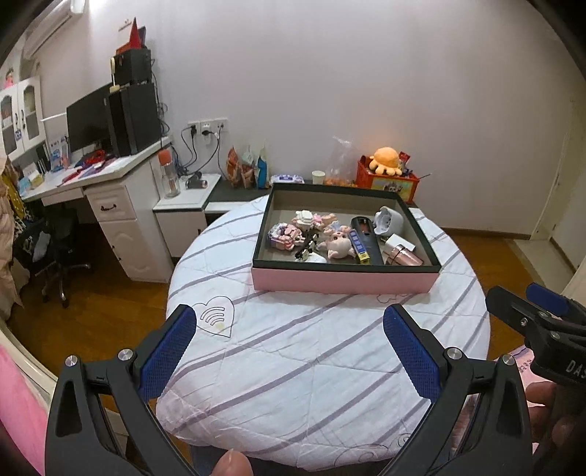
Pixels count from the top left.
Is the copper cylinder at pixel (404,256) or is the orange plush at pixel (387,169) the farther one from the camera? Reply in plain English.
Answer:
The farther one is the orange plush.
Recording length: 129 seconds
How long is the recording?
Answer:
129 seconds
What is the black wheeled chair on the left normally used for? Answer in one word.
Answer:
Sitting
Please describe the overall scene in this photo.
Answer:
The photo shows an indoor room with a wooden floor, pale walls and a desk on the left. In the middle is a table with a white patterned covering, and an open box of small toys and other items sits on it. Black gripper parts reach in from the bottom and right edges.
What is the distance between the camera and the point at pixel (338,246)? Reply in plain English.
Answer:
The point at pixel (338,246) sits about 34.9 centimeters away.
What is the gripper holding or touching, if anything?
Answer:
Nothing
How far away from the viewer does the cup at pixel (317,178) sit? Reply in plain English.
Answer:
121.9 centimeters from the camera.
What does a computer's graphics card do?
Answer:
It processes and produces the images shown on the screen.
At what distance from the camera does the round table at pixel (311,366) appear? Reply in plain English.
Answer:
Approximately 23.3 centimeters.
